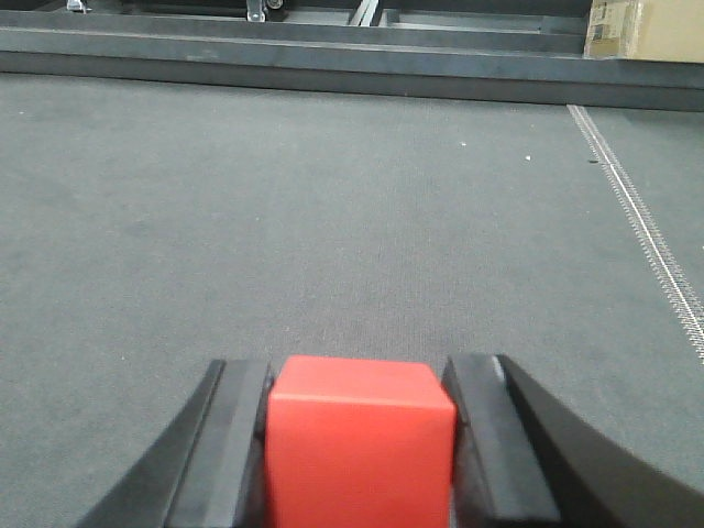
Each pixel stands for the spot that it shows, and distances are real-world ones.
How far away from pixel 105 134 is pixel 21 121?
149 mm

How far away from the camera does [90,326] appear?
1.617 feet

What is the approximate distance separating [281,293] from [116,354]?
0.509ft

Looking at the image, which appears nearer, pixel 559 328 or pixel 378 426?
pixel 378 426

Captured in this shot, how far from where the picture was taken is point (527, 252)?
59.4 centimetres

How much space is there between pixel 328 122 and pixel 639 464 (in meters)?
0.820

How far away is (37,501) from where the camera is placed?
1.178 feet

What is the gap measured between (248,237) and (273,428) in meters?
0.528

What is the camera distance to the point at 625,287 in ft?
1.805

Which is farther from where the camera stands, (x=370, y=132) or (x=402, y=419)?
(x=370, y=132)

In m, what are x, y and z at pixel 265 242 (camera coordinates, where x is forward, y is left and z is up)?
(0.601, 0.097, 0.003)

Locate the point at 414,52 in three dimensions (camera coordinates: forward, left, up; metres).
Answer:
(0.902, -0.102, 0.321)

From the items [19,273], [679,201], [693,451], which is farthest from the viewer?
[679,201]

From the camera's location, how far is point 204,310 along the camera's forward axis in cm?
51.2

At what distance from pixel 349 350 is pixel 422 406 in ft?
1.264

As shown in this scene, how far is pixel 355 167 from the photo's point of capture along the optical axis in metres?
0.742

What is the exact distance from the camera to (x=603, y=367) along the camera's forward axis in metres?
0.464

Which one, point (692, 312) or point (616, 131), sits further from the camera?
point (616, 131)

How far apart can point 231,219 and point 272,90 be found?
0.411 m

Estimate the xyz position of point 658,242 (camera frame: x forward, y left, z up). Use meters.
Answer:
(0.614, -0.343, 0.003)

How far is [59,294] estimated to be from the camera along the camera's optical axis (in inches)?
20.70

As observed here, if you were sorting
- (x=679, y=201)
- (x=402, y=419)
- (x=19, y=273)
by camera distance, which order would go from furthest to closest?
1. (x=679, y=201)
2. (x=19, y=273)
3. (x=402, y=419)

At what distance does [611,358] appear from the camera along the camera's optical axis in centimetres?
47.3
